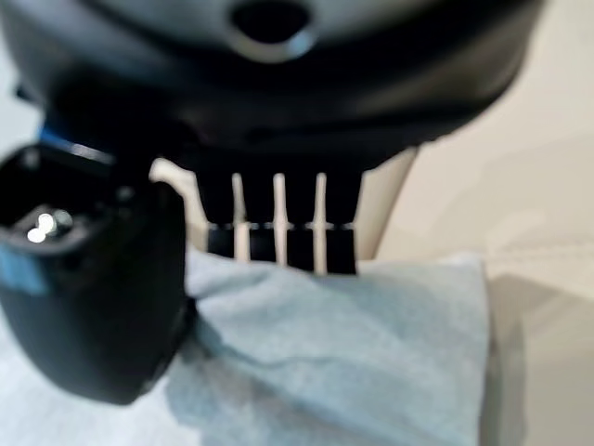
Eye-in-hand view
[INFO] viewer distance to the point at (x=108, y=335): 0.069 meters.
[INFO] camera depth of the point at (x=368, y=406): 0.115 meters.
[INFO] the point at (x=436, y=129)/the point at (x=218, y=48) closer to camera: The point at (x=218, y=48).
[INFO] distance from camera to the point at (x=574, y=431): 0.121 meters.
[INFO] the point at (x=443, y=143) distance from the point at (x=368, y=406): 0.318 meters.
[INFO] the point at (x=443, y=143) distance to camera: 0.335 meters.
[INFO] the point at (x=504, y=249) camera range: 0.198 meters.
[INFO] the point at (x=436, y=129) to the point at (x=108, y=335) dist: 0.093 meters.
